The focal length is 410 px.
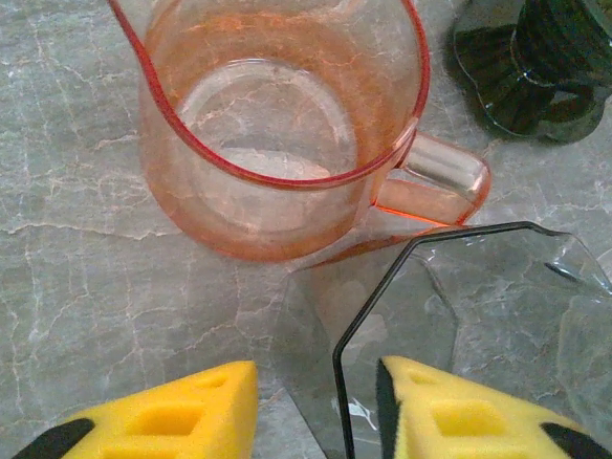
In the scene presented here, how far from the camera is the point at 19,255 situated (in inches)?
6.58

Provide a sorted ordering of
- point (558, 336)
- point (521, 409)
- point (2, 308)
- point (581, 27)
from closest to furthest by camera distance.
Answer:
point (521, 409) < point (581, 27) < point (2, 308) < point (558, 336)

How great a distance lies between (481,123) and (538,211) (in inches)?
2.15

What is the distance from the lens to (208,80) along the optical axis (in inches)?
7.41

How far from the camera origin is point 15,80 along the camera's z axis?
0.571ft

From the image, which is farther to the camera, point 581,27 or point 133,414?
point 581,27

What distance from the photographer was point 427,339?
0.638 ft

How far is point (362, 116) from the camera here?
199 millimetres

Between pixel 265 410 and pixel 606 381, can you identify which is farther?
pixel 606 381

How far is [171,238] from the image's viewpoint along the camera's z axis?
0.178 m

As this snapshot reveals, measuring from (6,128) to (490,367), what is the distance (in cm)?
24.2

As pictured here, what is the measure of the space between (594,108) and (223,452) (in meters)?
0.238

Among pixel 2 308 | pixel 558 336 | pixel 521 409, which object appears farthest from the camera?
pixel 558 336

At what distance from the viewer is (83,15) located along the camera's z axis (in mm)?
182

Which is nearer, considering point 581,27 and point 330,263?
point 581,27

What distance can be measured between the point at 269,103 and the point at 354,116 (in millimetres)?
41

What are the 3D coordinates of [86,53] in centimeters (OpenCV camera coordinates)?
(-9.6, -7.7, 18.0)

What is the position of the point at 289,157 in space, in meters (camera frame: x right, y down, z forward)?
(-0.007, -0.033, 0.191)

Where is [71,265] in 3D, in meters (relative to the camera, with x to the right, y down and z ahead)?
(-0.097, 0.015, 0.170)

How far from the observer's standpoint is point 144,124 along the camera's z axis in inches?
7.14

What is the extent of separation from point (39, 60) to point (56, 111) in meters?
0.024

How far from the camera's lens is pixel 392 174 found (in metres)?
0.199

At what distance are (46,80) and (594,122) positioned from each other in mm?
263
